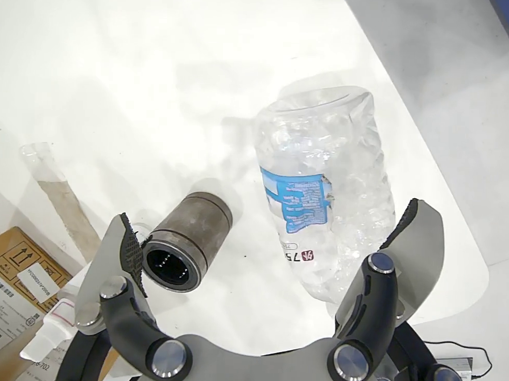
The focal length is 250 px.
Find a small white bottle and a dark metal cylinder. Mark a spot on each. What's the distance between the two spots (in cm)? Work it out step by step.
Small white bottle: at (41, 334), depth ≈ 17.0 cm
Dark metal cylinder: at (191, 241), depth ≈ 17.8 cm
Difference in the image plane ≈ 12.0 cm
Depth difference = 17.8 - 17.0 = 0.8 cm
Total distance = sqrt(difference in the image plane^2 + depth difference^2) = sqrt(12.0^2 + 0.8^2) = 12.0 cm
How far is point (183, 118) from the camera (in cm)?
19.2
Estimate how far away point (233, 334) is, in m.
0.327
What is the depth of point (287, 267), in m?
0.243
